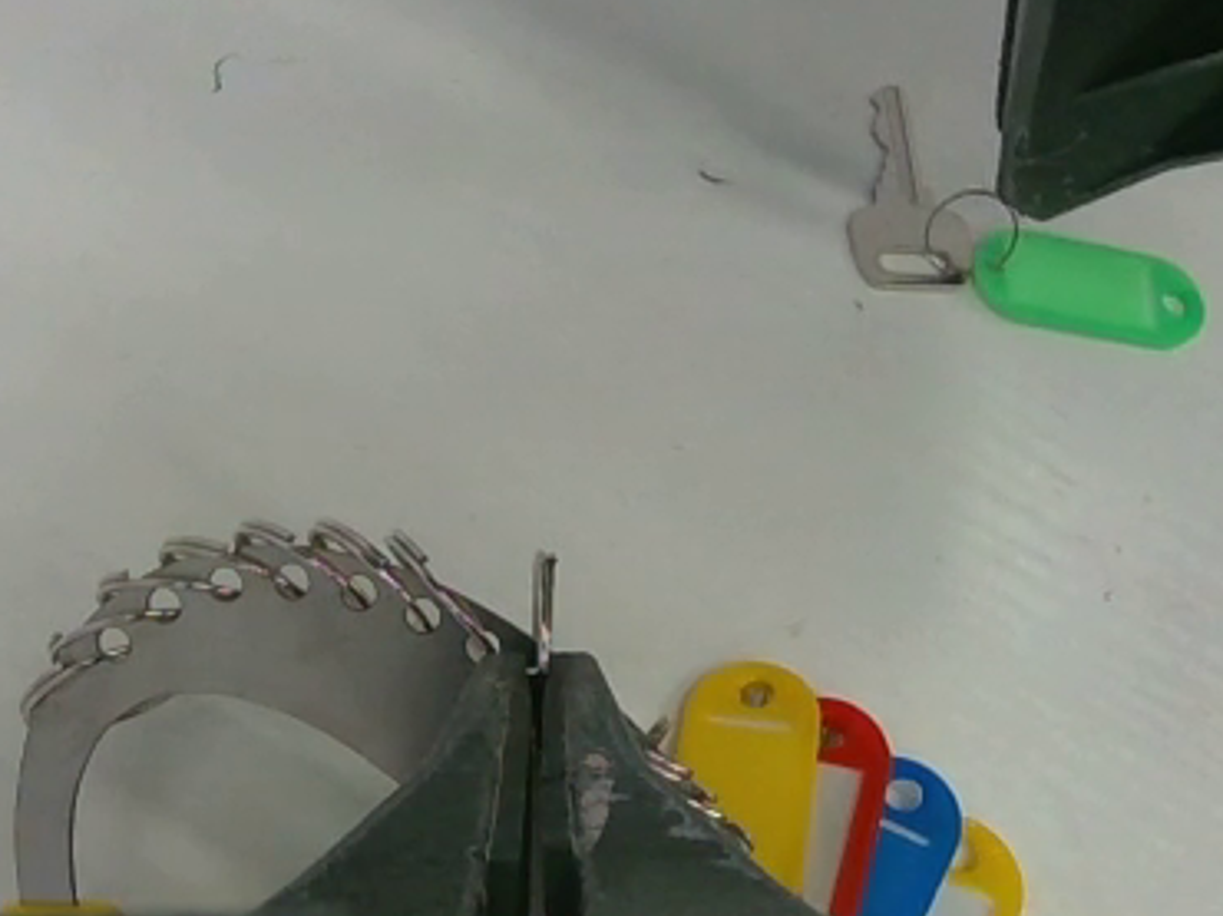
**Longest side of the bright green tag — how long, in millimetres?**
about 48 mm

